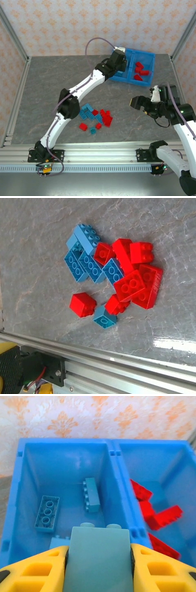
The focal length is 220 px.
**Question:** How far away is the aluminium rail at pixel <138, 366> from the hand's fingertips, in mm?
**Answer:** 321mm

